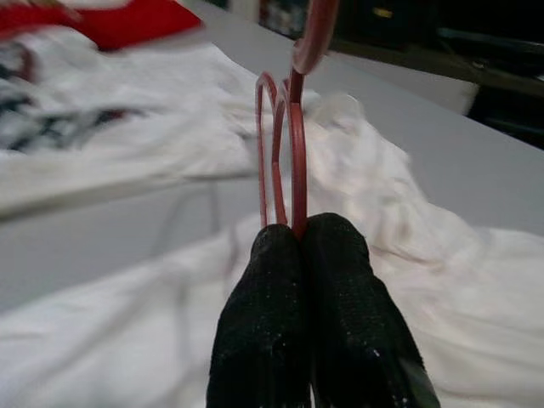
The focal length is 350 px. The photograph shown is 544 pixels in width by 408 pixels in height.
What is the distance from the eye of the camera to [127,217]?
293 millimetres

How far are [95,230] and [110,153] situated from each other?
0.09m

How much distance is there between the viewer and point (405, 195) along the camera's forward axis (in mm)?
316

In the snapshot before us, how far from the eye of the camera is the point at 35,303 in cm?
21.8

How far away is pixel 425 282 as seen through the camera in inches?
9.19

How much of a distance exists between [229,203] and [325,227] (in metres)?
0.24

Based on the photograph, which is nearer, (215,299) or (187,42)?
(215,299)

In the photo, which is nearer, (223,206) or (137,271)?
(137,271)

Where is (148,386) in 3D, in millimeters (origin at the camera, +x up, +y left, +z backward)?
(-94, 62, -174)

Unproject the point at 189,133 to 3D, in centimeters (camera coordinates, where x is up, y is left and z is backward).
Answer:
(7.5, 9.2, -38.3)

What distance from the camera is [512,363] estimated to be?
0.658ft

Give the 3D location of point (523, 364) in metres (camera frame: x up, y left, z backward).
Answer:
(-0.095, -0.146, -0.202)

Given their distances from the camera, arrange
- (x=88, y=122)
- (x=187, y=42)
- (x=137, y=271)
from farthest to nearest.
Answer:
(x=187, y=42), (x=88, y=122), (x=137, y=271)

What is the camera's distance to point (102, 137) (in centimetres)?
34.4

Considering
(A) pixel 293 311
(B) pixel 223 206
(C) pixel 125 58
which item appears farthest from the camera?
(C) pixel 125 58

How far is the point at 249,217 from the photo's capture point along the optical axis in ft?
1.00

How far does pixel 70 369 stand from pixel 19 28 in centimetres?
55.3

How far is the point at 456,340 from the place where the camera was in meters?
0.20

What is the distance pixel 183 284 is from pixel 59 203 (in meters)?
0.15

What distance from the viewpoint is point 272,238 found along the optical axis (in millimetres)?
83

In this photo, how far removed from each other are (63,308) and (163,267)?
0.211 ft

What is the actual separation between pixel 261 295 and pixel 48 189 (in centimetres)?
29.1

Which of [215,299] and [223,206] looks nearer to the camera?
[215,299]
